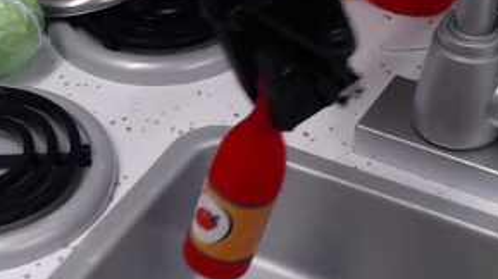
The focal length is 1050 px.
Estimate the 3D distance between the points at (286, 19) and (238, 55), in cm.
5.6
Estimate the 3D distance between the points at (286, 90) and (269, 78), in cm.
0.9
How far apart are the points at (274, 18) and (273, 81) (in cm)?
3.0
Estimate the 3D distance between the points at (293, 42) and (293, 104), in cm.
3.0
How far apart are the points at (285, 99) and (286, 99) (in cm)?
0.1
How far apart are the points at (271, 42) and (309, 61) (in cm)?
1.6
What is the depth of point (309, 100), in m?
0.417
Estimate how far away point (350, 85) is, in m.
0.371
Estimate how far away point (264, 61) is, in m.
0.387
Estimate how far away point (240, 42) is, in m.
0.416
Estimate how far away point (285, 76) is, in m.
0.385
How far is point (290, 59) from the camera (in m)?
0.381
